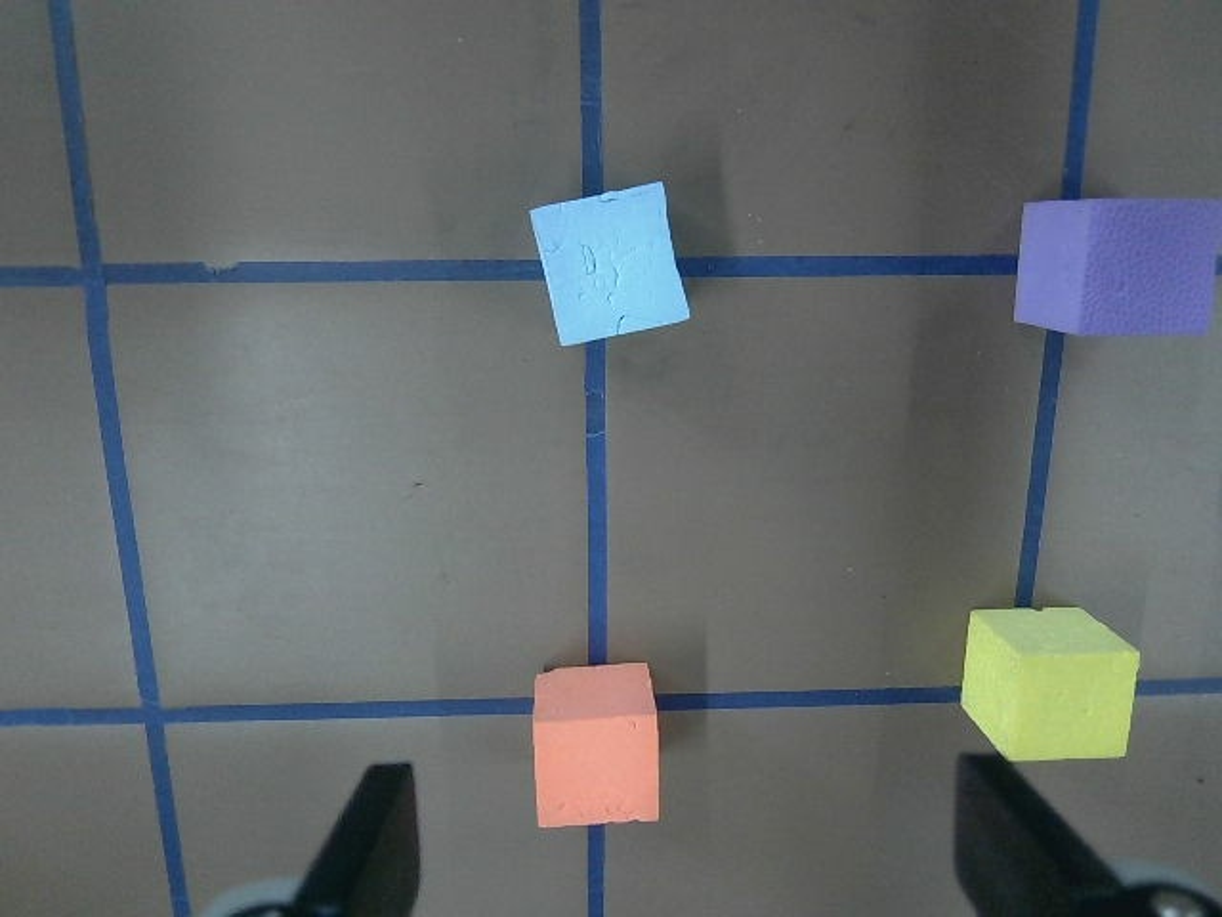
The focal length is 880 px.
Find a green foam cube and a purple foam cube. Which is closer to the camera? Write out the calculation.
Green foam cube: pixel (1051, 677), depth ≈ 43.9 cm
Purple foam cube: pixel (1104, 266), depth ≈ 39.1 cm
Comparison: 39.1 < 43.9
Closer to the camera: purple foam cube
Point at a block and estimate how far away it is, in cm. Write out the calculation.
Location: (604, 247)
Endpoints: (596, 197), (624, 334)
Size in pixels = √((624 - 596)² + (334 - 197)²) = 140 px
Real size ≈ 5.9 cm
Depth = focal length · real size / size in pixels = 880 · 5.9 / 140 = 37.1 cm
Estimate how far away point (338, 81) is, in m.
0.41
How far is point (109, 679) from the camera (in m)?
0.48
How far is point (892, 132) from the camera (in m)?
0.43
